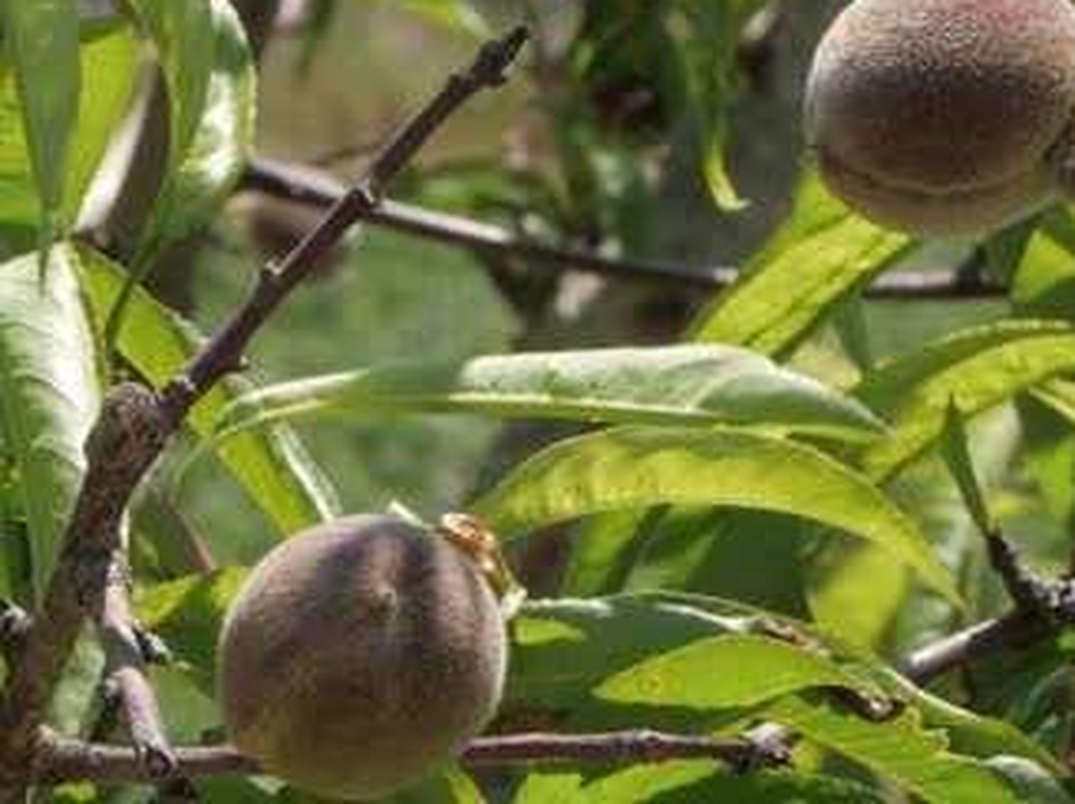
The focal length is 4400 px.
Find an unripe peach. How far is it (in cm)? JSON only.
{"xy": [954, 97], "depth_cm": 70.6}
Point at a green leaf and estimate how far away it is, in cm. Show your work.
Pixel: (568, 393)
Edges: (225, 413), (859, 406)
Span in the image = sqrt((859 - 225)^2 + (413 - 406)^2) = 634 px
Real span: about 9.3 cm
Distance = focal length * real span / span in the image = 4400 * 9.3 / 634 = 64.5 cm
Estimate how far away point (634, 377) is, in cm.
65.1
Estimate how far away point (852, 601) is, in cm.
86.1
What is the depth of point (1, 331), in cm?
67.4
